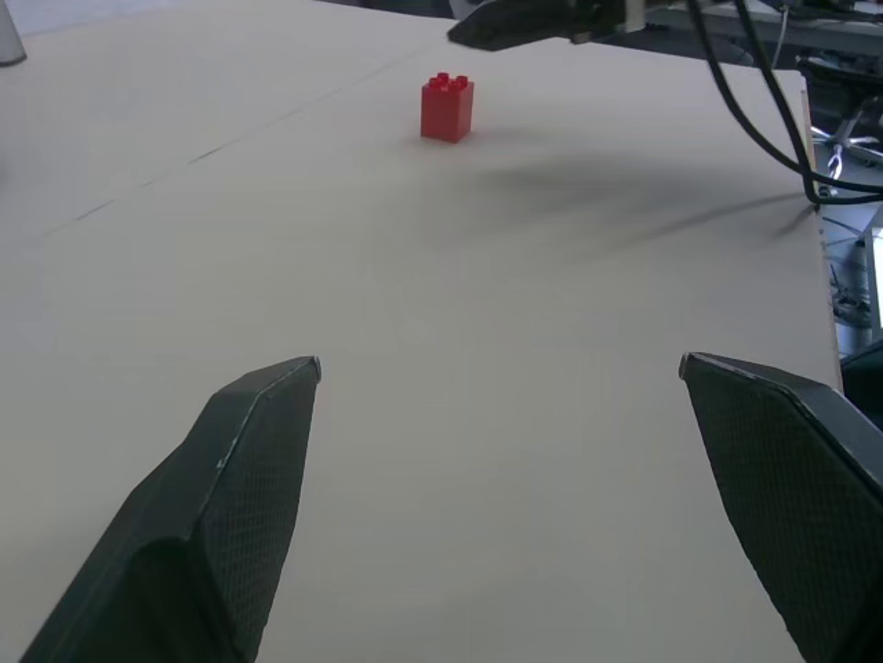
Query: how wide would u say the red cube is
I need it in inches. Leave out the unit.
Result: 1.5
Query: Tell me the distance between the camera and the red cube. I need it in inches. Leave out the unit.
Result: 15.6
